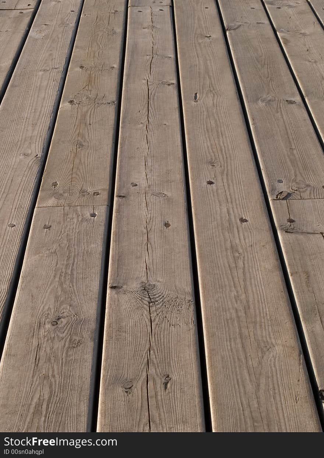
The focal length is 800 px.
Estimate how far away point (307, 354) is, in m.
1.440
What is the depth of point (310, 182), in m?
1.799
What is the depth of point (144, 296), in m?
1.541
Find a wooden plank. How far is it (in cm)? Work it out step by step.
Location: (149, 250)
Endpoints: (149, 9), (149, 429)
Span in pixels = 429 − 9 = 420 px
Real span ≈ 84.0 cm
Depth = focal length × real span ÷ span in pixels = 800 × 84.0 ÷ 420 = 160.0 cm
